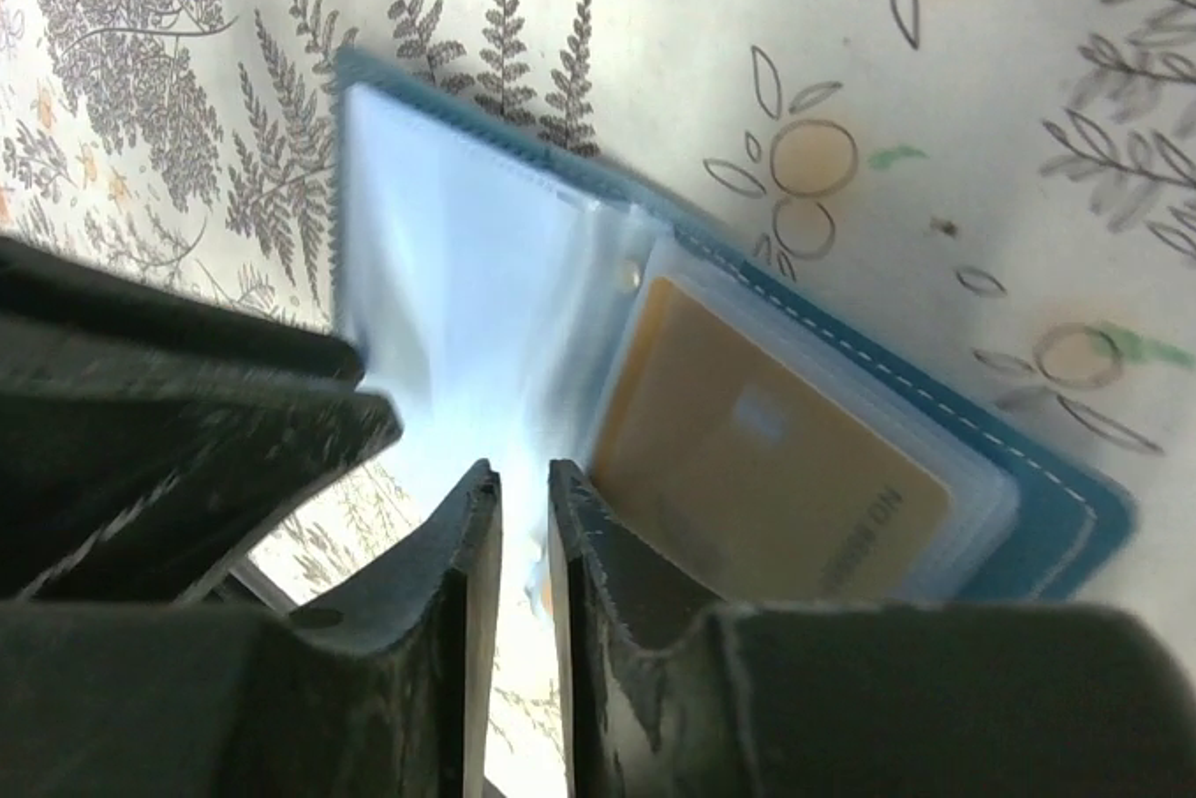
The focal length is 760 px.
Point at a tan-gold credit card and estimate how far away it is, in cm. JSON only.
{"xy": [767, 490], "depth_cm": 11.8}
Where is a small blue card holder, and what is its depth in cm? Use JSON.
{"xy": [1073, 520], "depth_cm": 9.8}
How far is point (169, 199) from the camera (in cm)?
26.7
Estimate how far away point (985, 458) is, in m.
0.103
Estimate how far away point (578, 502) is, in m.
0.121
